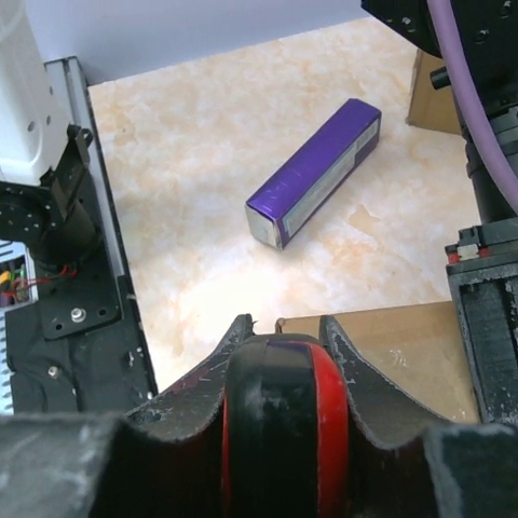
The real width of the purple carton near column 283, row 204 is roughly 5.8 cm.
